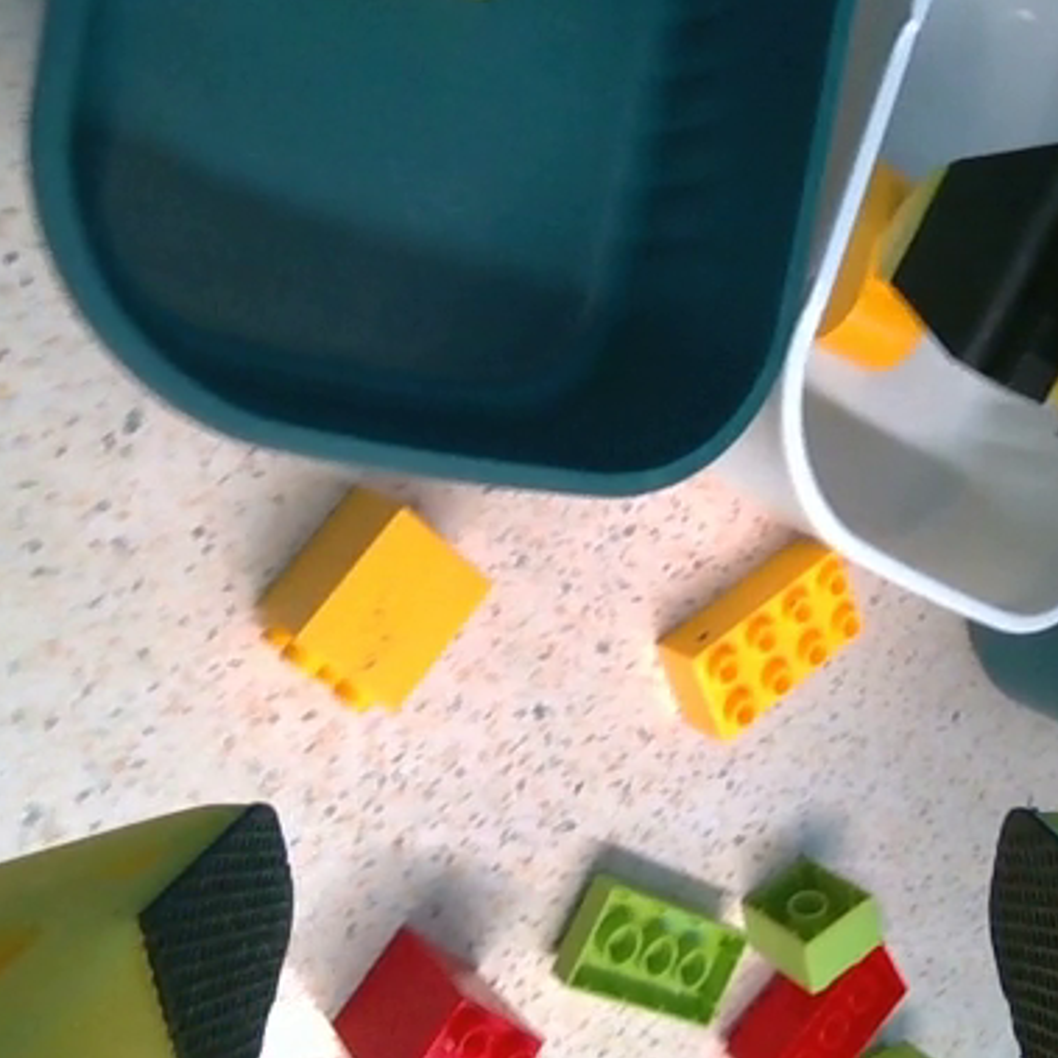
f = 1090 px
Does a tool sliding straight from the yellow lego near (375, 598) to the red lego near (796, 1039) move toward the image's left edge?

No

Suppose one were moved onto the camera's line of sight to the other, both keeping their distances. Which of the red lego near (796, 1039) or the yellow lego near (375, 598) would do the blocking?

The yellow lego

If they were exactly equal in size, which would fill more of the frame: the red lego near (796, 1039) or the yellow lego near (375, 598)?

The yellow lego

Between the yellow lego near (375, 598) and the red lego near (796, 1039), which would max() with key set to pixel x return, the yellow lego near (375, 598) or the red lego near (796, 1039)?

The red lego

